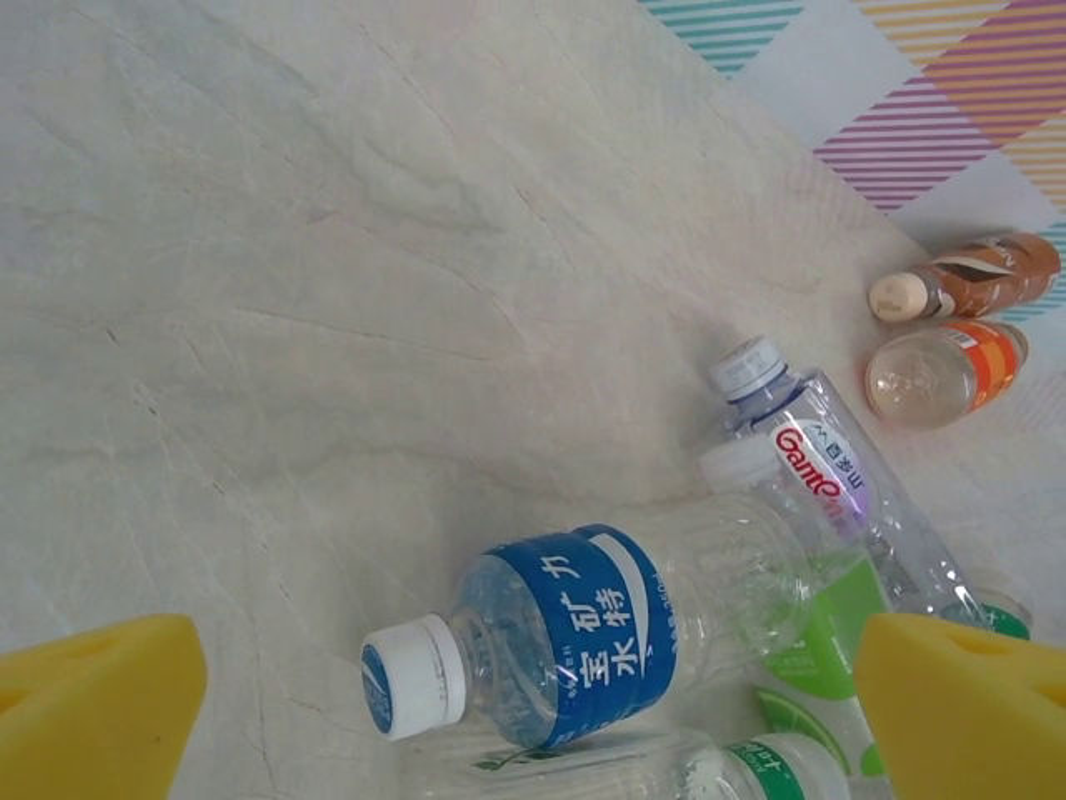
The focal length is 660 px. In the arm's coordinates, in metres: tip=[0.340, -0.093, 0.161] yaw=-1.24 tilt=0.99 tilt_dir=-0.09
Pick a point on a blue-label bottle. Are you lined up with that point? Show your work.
Blue-label bottle: at (558, 642)
Going straight down, the gripper lands at: (288, 672)
Error right in the image: about 0.057 m
Error up in the image: about 0.007 m
Image right, in the arm's axes = (cos(yaw), sin(yaw)) = (cos(-1.24), sin(-1.24)) = (0.325, -0.946)
Image up, in the arm's axes = (-sin(yaw), cos(yaw)) = (0.946, 0.325)
Move = error right * image right + error up * image up = 0.057 * (0.325, -0.946) + 0.007 * (0.946, 0.325) = (0.025, -0.052) m
Goal = tip + move = (0.340, -0.093) + (0.025, -0.052) = (0.365, -0.145) m
Distance to move = sqrt(0.025^2 + (-0.052)^2) = 0.058 m
Lined up (within 0.02 m)? 0.058 >= 0.02, so no
